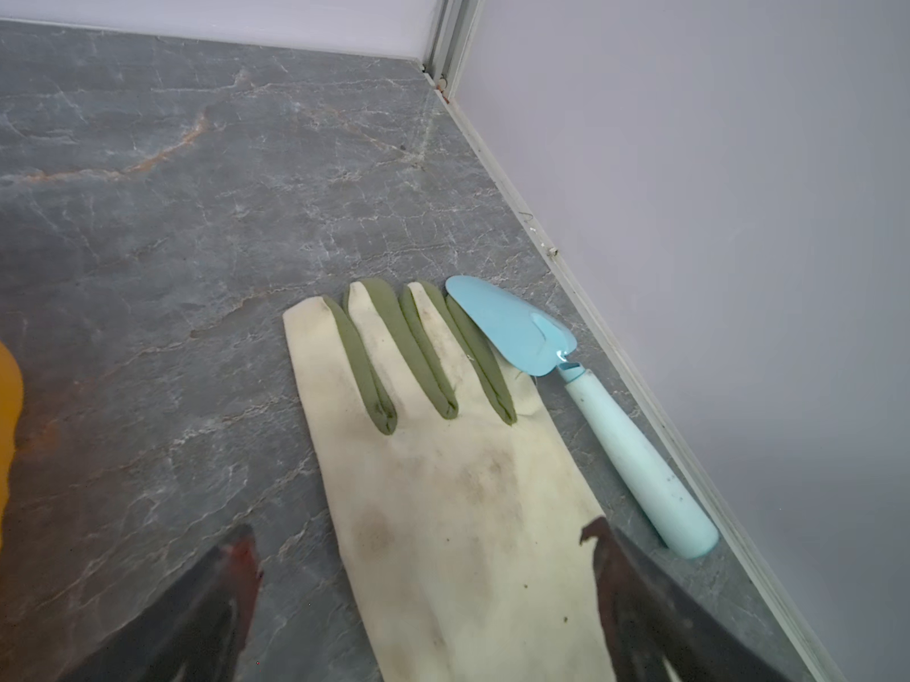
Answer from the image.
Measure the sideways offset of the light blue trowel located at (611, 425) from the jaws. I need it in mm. 106 right
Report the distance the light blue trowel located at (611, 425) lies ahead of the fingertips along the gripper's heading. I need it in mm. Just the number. 111
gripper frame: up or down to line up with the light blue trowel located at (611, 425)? down
